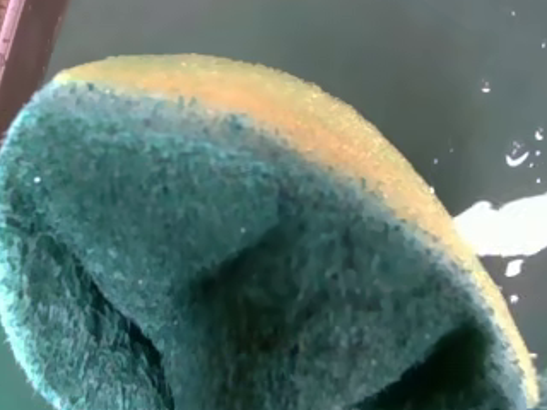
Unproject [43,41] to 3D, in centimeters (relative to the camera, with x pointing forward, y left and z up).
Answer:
(15.3, 6.7, 4.8)

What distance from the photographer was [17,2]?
14.0cm

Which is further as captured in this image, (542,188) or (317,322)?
(542,188)

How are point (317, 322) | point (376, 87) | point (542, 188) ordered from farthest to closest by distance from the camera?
point (542, 188) > point (376, 87) > point (317, 322)

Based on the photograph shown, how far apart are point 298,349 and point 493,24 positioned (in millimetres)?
157

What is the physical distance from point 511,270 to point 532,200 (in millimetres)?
28

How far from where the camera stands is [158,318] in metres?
0.076

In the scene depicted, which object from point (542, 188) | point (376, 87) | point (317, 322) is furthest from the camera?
point (542, 188)

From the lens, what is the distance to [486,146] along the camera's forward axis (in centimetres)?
20.4

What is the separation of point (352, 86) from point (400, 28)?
0.023m

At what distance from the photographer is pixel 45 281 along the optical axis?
7.6cm

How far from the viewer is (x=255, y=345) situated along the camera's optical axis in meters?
0.073

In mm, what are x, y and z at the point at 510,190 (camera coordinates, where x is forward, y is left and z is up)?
(212, -84, 5)

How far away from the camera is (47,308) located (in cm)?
7.7

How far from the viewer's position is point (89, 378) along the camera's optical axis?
0.078 metres

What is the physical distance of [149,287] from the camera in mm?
75

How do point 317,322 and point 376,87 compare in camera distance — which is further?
point 376,87

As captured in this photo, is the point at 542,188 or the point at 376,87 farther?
the point at 542,188

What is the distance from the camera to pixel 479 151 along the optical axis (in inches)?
8.02

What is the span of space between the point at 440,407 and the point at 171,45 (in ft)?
0.414

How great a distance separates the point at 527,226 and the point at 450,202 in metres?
0.034

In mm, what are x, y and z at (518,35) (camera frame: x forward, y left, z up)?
(195, -81, 57)
